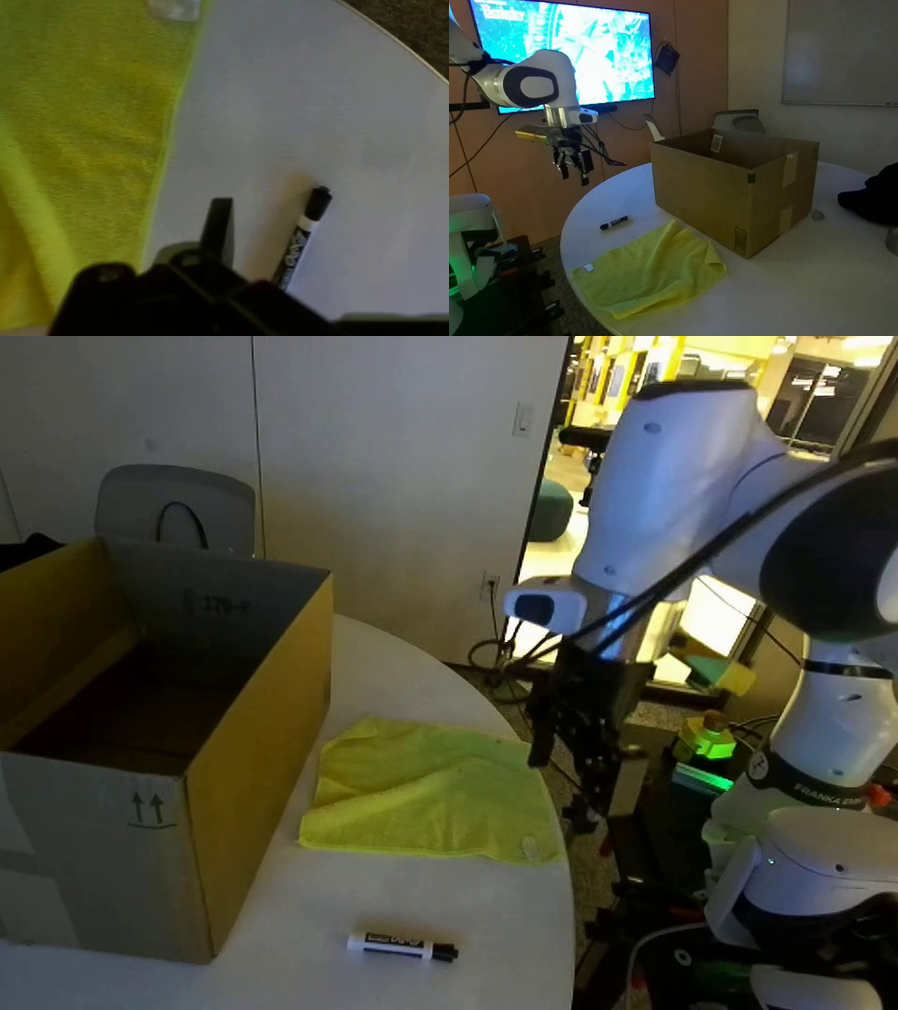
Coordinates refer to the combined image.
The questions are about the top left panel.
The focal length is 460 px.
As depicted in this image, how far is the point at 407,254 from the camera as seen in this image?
0.401 meters

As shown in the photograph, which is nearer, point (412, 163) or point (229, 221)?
point (229, 221)

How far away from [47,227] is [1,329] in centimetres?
10.8

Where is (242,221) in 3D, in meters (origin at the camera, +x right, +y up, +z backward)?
(0.016, -0.047, -0.401)

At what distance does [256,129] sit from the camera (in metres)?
0.371

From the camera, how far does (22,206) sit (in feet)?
1.324

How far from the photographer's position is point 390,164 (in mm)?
373

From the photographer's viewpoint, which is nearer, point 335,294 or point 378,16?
point 335,294

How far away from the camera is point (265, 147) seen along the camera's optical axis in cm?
37.6

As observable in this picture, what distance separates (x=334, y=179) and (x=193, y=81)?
0.144 meters

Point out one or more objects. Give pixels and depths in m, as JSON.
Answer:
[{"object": "pale label", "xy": [174, 5], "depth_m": 0.342}]

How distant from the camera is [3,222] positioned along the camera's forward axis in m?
0.412

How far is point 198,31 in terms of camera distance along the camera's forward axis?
0.347m

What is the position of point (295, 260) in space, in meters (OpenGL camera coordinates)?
(0.063, -0.082, -0.403)

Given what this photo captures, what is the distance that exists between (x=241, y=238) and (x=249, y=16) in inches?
7.48

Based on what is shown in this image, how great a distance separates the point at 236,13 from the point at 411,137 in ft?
0.569

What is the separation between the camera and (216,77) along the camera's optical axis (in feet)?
1.176

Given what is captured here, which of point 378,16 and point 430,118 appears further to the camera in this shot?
point 378,16
